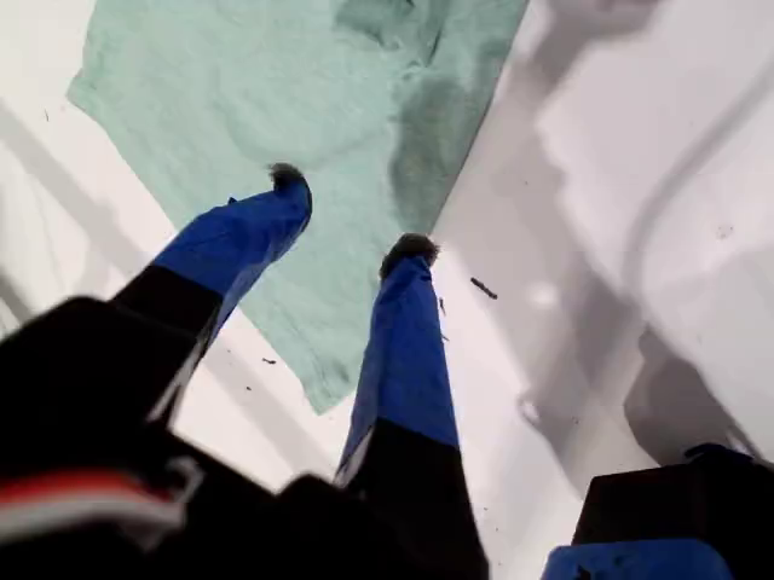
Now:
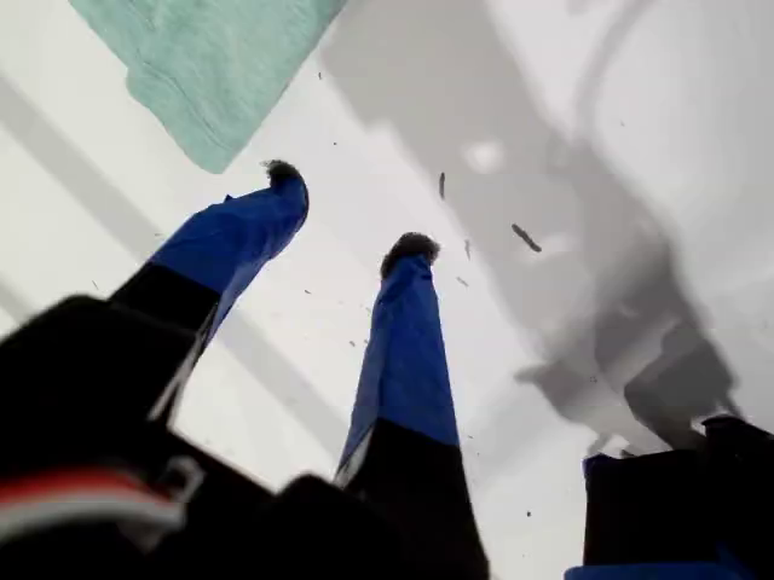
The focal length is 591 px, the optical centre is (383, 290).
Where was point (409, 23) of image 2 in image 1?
[381, 136]
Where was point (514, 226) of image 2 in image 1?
[473, 279]
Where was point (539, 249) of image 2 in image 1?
[496, 296]
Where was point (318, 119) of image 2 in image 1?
[327, 215]
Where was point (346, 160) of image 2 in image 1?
[348, 244]
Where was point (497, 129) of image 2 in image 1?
[449, 202]
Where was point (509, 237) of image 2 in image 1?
[472, 290]
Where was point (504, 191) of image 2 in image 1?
[462, 251]
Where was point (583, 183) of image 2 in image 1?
[517, 234]
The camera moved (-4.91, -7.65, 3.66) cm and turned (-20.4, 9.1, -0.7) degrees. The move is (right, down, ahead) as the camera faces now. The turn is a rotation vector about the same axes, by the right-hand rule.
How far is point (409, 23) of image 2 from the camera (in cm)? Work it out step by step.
Match in image 1: (381, 136)
Lens distortion: small
With the camera's turn undone = (381, 136) rotated by (20.4, -9.1, 0.7) degrees = (280, -130)
Parallax in y = -130 - 23 = -153 px
Pixels from centre = -130 - 290 = -420 px
Depth = (focal length · move down - pixels from centre · move ahead) / parallax = (591 · (-7.65) - (-420) · 3.66) / (-153) = (-4521.15 - (-1537.2)) / (-153) = -2983.95 / (-153) = 19.5 cm
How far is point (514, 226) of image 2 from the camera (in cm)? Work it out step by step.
Match in image 1: (473, 279)
Lens distortion: small
With the camera's turn undone = (473, 279) rotated by (20.4, -9.1, 0.7) degrees = (382, 59)
Parallax in y = 59 - 226 = -167 px
Pixels from centre = 59 - 290 = -231 px
Depth = (focal length · move down - pixels from centre · move ahead) / parallax = (591 · (-7.65) - (-231) · 3.66) / (-167) = (-4521.15 - (-845.46)) / (-167) = -3675.69 / (-167) = 22.0 cm
